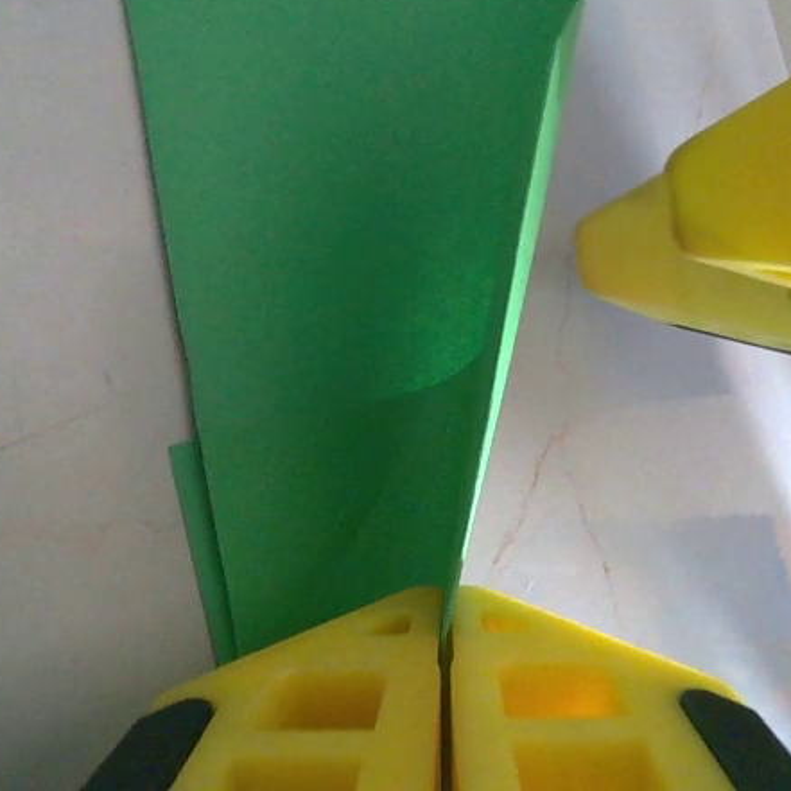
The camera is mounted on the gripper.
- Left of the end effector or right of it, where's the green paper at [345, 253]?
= left
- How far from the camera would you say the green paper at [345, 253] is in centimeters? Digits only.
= 11.8
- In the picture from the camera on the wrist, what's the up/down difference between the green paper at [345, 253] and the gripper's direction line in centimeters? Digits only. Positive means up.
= 3.7
